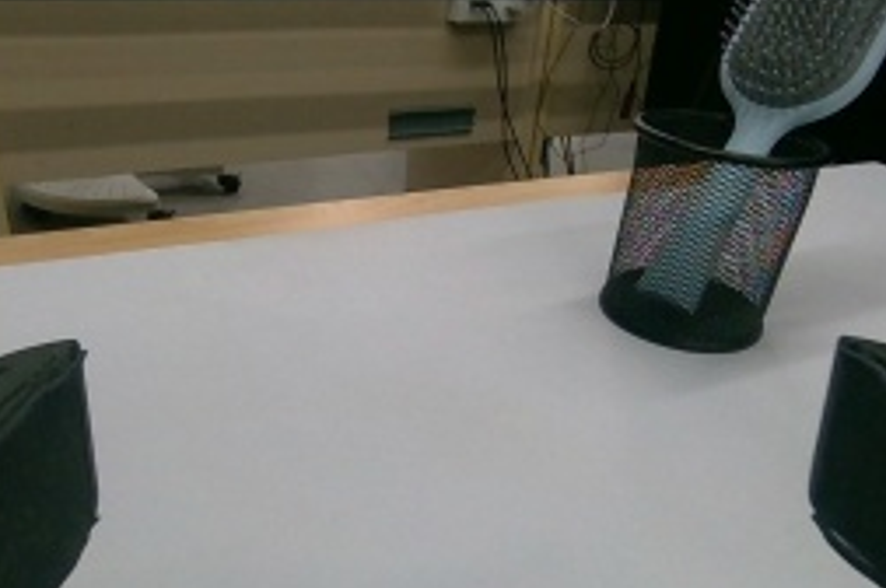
How wide is the cup at pixel [698, 316] from the gripper's point of view? -> approx. 7.6 centimeters
